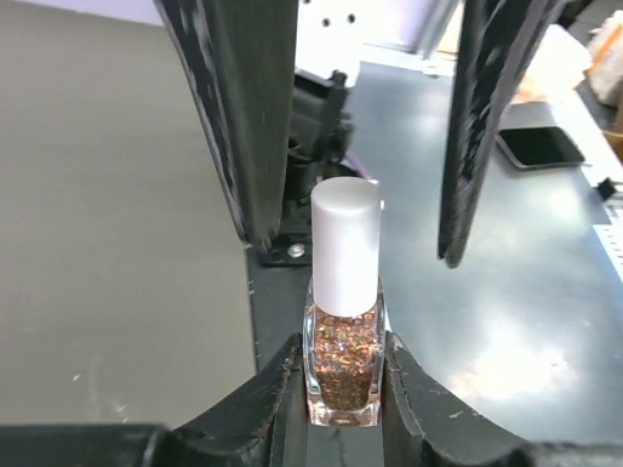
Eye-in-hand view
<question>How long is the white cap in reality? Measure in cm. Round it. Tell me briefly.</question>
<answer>About 3 cm, I think.</answer>
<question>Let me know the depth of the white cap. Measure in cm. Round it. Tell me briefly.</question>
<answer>Approximately 10 cm.</answer>
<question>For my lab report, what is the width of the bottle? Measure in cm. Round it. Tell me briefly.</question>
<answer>Somewhere near 2 cm.</answer>
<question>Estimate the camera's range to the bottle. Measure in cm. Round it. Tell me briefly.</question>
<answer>I'd estimate 11 cm.</answer>
